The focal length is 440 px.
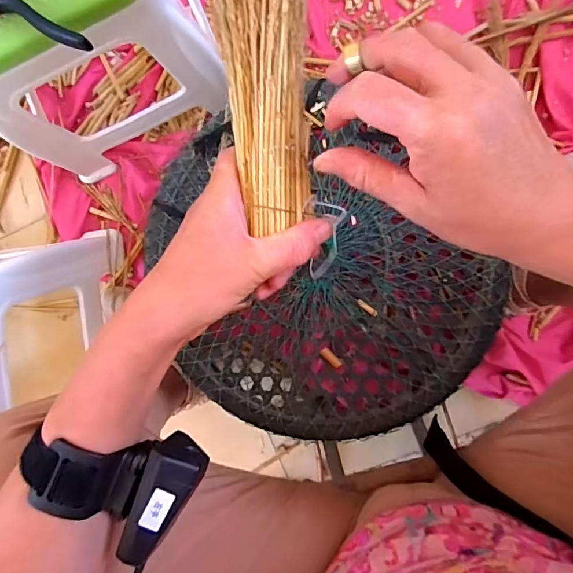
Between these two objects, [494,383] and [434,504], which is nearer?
[434,504]

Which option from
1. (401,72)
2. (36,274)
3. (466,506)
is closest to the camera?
(401,72)

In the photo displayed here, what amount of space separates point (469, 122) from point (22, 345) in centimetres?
84.8

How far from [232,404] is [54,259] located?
311 mm

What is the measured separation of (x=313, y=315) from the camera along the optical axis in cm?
47.4

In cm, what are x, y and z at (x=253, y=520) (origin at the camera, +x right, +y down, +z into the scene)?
(-3.0, 19.4, 38.8)

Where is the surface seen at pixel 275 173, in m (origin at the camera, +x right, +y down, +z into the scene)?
(-0.007, -0.066, 0.247)

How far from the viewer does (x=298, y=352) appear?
47.9cm

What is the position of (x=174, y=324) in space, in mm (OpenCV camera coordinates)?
(-62, 20, 237)

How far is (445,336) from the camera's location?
45.6 cm

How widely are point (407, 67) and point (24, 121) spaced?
463mm

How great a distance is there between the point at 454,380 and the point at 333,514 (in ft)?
0.57

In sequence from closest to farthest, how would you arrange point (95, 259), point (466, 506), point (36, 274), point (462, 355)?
point (466, 506), point (462, 355), point (36, 274), point (95, 259)

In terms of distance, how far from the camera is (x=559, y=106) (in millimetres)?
625

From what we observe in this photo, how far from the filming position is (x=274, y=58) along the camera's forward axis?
9.41 inches

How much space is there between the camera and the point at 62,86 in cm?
68.1

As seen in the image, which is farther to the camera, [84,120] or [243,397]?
[84,120]

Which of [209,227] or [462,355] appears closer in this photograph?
[209,227]

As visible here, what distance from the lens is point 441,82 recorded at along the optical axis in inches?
7.85

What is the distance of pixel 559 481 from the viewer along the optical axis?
1.222 feet

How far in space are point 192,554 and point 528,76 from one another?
717 millimetres

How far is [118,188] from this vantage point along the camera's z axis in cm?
68.8

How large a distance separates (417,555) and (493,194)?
10.80 inches
